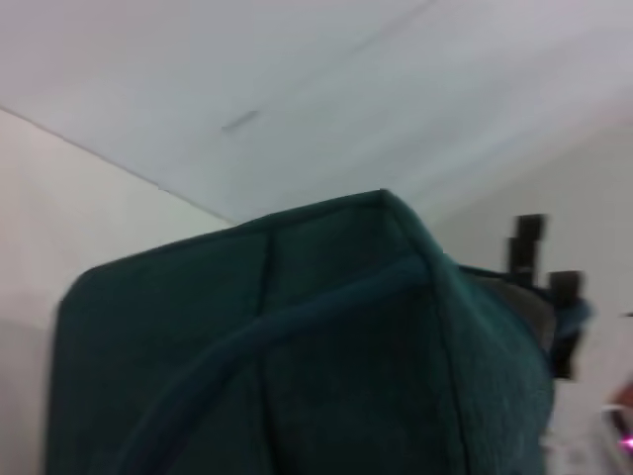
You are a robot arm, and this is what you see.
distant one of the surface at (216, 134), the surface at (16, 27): The surface at (216, 134)
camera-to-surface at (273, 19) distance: 20.3 inches
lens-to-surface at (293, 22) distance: 20.9 inches
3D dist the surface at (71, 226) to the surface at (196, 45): 7.0 inches
